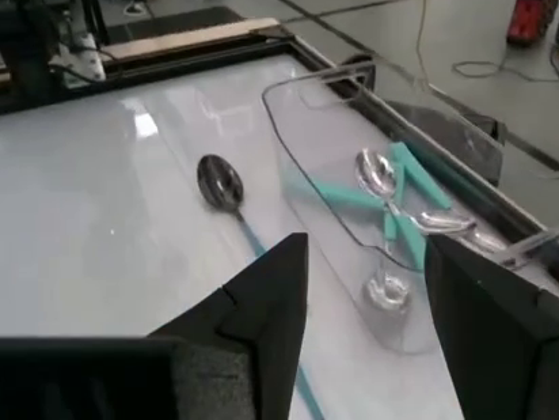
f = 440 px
The black-bowled spoon located at (220, 181), left or right of the fingertips, and how much?
Options: 0.116m right | 0.116m left

0.116m left

What distance along the pointing axis separates the jaws from the black-bowled spoon located at (220, 181)?
Options: 0.640m | 1.296m | 2.625m | 0.316m

0.316m

